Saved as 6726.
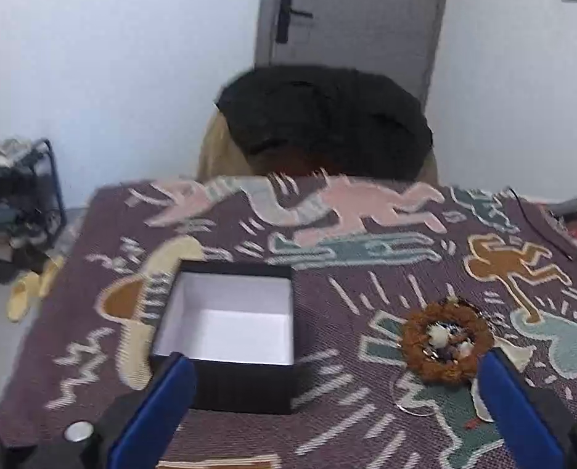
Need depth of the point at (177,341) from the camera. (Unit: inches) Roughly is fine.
approximately 12 inches
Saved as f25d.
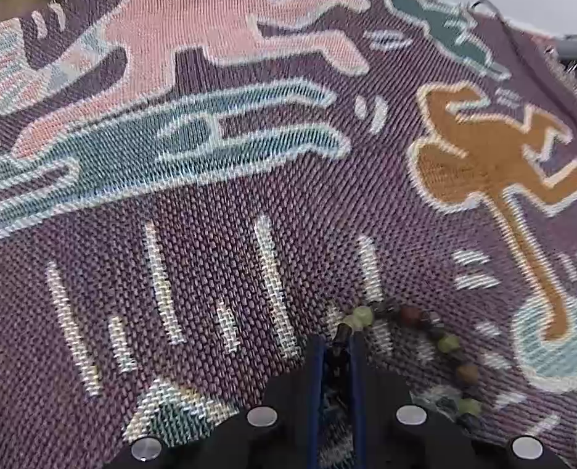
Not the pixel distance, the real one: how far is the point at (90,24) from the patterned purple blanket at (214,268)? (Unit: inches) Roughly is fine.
approximately 9 inches
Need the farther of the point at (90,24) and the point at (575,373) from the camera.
the point at (90,24)
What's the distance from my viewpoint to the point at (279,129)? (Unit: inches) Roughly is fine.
approximately 8 inches
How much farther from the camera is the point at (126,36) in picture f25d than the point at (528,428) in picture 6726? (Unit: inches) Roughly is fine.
6 inches
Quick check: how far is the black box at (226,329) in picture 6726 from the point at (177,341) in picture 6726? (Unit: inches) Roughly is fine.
approximately 2 inches
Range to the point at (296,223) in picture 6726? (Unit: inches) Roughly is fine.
approximately 20 inches
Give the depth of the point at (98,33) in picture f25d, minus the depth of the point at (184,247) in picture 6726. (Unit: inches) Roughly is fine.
-9 inches
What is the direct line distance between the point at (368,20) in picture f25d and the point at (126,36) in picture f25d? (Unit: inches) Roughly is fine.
approximately 8 inches
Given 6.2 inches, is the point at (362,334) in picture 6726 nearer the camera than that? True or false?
false
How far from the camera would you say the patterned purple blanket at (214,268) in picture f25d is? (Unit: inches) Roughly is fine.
approximately 6 inches
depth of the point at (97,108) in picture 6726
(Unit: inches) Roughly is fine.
approximately 62 inches
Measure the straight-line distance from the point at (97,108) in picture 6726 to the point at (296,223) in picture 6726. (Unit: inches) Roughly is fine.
approximately 61 inches
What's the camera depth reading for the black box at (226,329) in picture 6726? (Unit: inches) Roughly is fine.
approximately 13 inches
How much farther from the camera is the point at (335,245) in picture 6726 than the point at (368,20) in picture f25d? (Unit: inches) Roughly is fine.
8 inches
